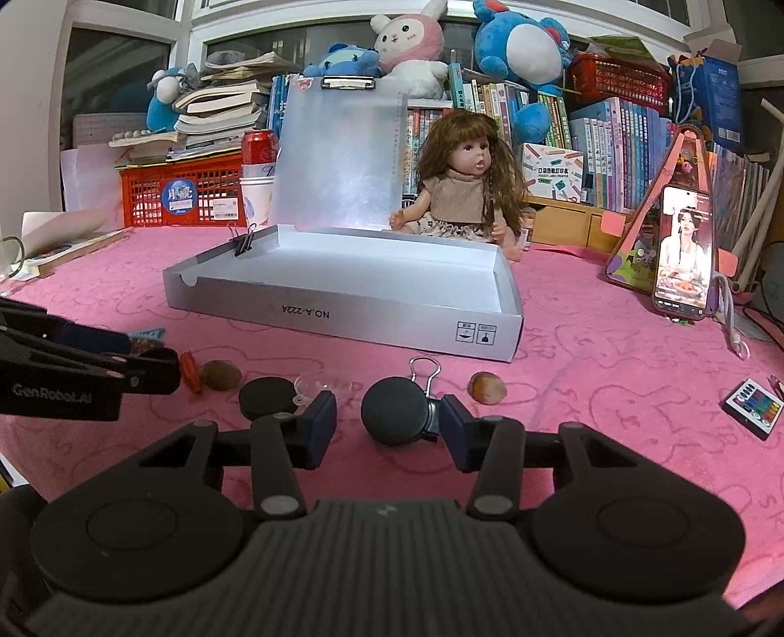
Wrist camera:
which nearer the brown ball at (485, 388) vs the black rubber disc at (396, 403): The black rubber disc
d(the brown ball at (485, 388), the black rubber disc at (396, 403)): 60 mm
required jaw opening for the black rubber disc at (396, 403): 32 mm
